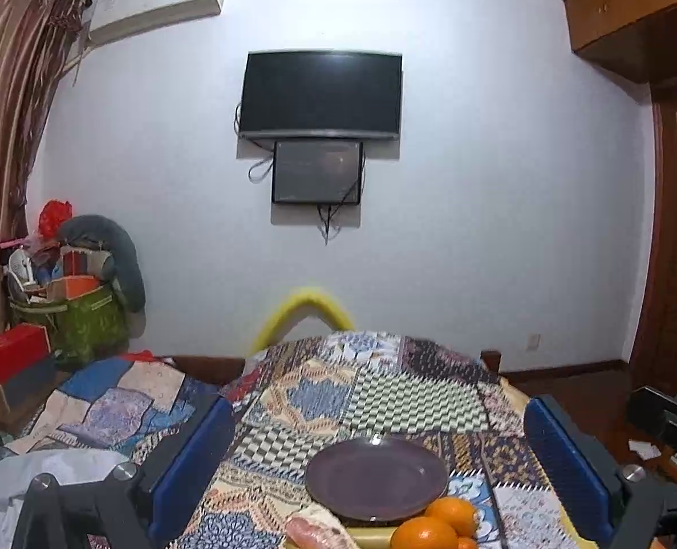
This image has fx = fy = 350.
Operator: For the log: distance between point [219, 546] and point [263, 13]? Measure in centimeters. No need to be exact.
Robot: About 200 cm.
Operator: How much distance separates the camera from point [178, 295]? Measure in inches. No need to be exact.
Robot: About 65 in.
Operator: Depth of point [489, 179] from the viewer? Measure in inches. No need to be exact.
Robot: About 63 in.
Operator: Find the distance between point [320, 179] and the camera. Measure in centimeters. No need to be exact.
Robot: About 151 cm.
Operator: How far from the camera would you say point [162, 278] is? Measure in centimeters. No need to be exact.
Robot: About 164 cm.
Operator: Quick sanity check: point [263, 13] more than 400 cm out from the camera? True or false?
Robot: False.
